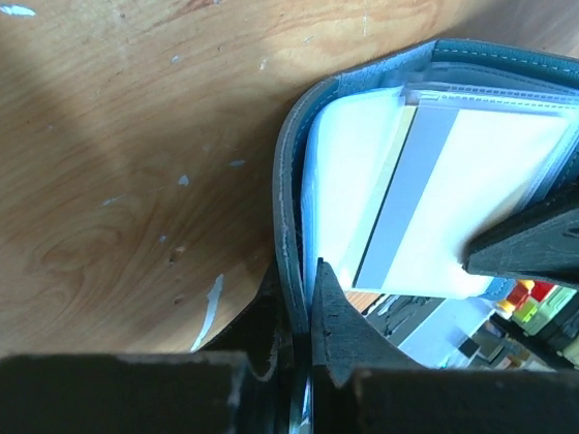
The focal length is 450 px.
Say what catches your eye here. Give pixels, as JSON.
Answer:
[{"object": "grey band", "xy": [410, 195]}]

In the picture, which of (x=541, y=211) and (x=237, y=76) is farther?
(x=541, y=211)

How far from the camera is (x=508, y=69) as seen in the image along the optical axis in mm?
126

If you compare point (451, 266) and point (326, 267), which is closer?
point (326, 267)

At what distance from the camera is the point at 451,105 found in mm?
119

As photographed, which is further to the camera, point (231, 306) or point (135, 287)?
point (231, 306)

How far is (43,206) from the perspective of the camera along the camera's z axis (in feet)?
0.27

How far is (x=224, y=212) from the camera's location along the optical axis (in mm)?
116

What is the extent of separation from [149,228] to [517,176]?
0.368 ft

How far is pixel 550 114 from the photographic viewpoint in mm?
122

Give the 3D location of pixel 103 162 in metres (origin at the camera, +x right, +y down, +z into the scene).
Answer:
(-0.034, -0.010, 0.083)

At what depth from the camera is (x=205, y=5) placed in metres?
0.08

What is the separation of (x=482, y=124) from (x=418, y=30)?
0.03 m

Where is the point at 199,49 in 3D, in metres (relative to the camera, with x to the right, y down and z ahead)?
(-0.016, -0.031, 0.082)

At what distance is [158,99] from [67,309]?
5.1 cm

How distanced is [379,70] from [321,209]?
43 mm

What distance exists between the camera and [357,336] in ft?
0.27

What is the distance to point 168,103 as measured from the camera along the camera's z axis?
8.5 centimetres
